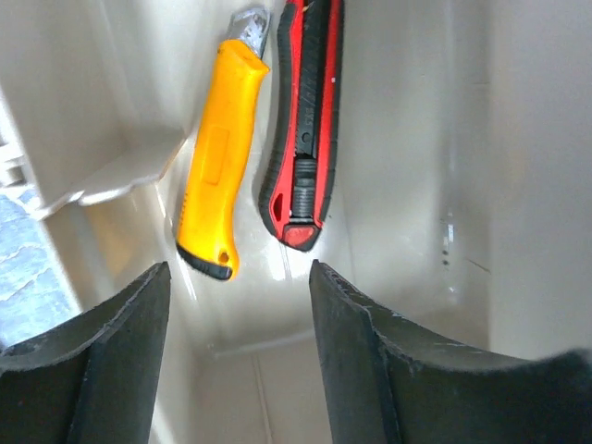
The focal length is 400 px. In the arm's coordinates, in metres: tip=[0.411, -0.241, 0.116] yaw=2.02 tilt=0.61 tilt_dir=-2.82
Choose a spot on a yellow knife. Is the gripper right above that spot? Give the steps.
Yellow knife: at (217, 166)
Going straight down, the gripper lands at: (229, 221)
Gap right in the image ≈ -0.006 m
Gap up in the image ≈ 0.029 m
Image right, in the arm's axes = (cos(yaw), sin(yaw)) = (cos(2.02), sin(2.02)) = (-0.434, 0.901)
Image up, in the arm's axes = (-sin(yaw), cos(yaw)) = (-0.901, -0.434)
Move = gap right * image right + gap up * image up = -0.006 * (-0.434, 0.901) + 0.029 * (-0.901, -0.434) = (-0.024, -0.018) m
New position = tip + move = (0.411, -0.241) + (-0.024, -0.018) = (0.387, -0.259) m
Length of the move = sqrt((-0.024)^2 + (-0.018)^2) = 0.030 m
Lined up (within 0.02 m)? 0.030 >= 0.02, so no
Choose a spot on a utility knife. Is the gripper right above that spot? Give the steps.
Utility knife: at (305, 120)
Going straight down, the gripper lands at: (229, 221)
Gap right in the image ≈ 0.041 m
Gap up in the image ≈ 0.053 m
Image right, in the arm's axes = (cos(yaw), sin(yaw)) = (cos(2.02), sin(2.02)) = (-0.434, 0.901)
Image up, in the arm's axes = (-sin(yaw), cos(yaw)) = (-0.901, -0.434)
Move = gap right * image right + gap up * image up = 0.041 * (-0.434, 0.901) + 0.053 * (-0.901, -0.434) = (-0.066, 0.014) m
New position = tip + move = (0.411, -0.241) + (-0.066, 0.014) = (0.345, -0.227) m
Length of the move = sqrt((-0.066)^2 + 0.014^2) = 0.067 m
Lined up (within 0.02 m)? 0.067 >= 0.02, so no
